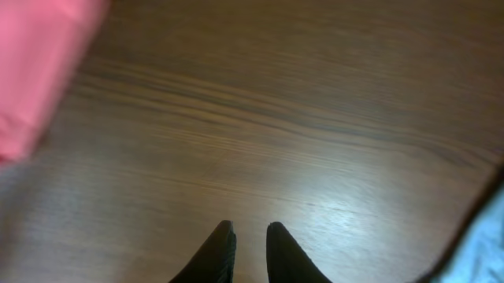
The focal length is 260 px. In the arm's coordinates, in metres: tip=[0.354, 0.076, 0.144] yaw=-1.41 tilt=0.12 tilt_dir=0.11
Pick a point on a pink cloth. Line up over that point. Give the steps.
Pink cloth: pixel (48, 27)
Spot straight below the gripper: (249, 129)
Gap right in the picture ≈ -0.169 m
Gap up in the picture ≈ 0.088 m
Picture right, in the arm's axes = (cos(yaw), sin(yaw)) = (cos(-1.41), sin(-1.41)) = (0.160, -0.987)
Picture up, in the arm's axes = (-sin(yaw), cos(yaw)) = (0.987, 0.160)
Move = gap right × picture right + gap up × picture up = -0.169 × (0.160, -0.987) + 0.088 × (0.987, 0.160) = (0.060, 0.181) m
New position = tip + move = (0.354, 0.076) + (0.060, 0.181) = (0.414, 0.257) m
Length of the move = √(0.060² + 0.181²) = 0.191 m
Already lined up (within 0.02 m)? 0.191 ≥ 0.02, so no
